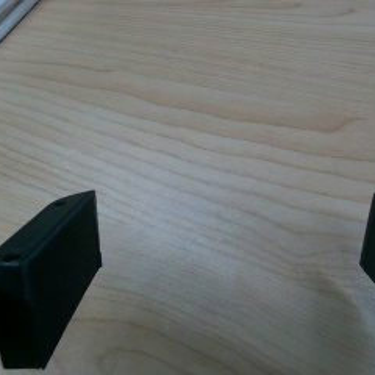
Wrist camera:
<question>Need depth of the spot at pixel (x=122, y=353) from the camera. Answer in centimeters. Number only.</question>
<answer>10.4</answer>
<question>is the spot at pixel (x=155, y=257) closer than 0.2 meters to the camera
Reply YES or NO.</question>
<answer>YES</answer>
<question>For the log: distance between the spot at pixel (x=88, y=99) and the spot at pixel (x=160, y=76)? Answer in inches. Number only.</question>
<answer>1.6</answer>
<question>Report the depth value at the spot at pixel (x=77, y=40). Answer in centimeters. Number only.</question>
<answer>22.2</answer>
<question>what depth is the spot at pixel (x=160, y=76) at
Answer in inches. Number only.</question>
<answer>7.4</answer>
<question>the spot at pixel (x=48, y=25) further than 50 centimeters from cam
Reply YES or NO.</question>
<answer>NO</answer>
